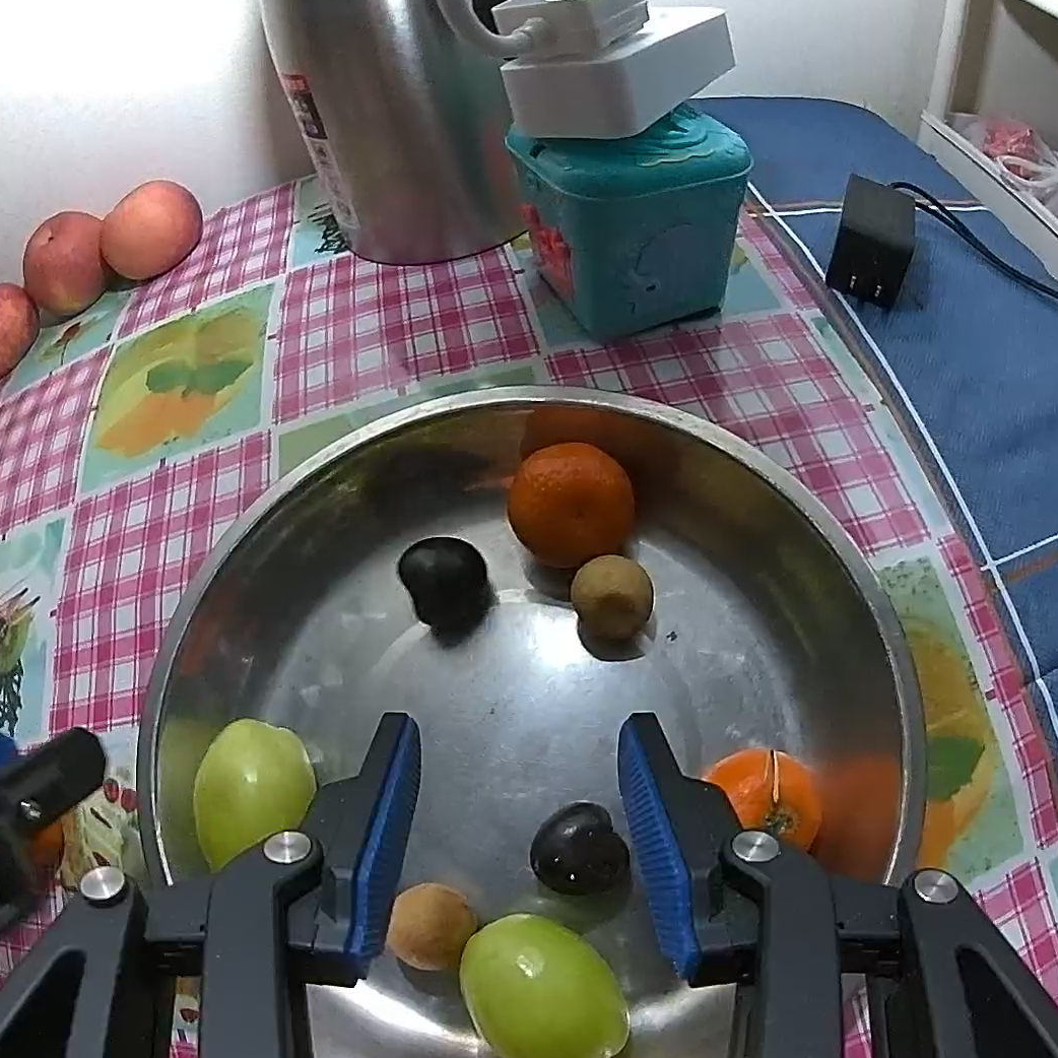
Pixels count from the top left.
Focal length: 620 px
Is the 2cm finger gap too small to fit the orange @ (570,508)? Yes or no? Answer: yes
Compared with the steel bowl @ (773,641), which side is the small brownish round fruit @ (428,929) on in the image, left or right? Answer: left
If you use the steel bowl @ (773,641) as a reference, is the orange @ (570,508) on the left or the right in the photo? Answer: left
